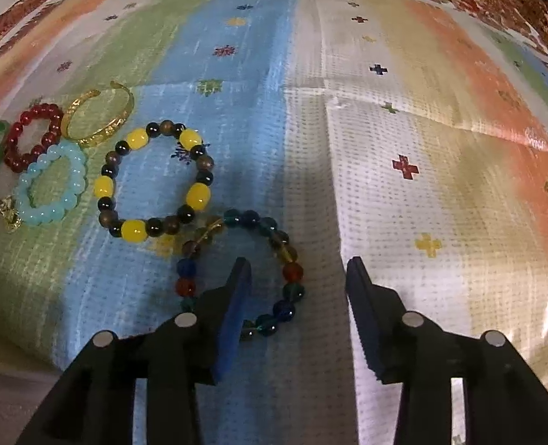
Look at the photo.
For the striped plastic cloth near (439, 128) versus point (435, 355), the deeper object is the striped plastic cloth near (439, 128).
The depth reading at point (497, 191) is 165 mm.
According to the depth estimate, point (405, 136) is 183 mm from the camera.
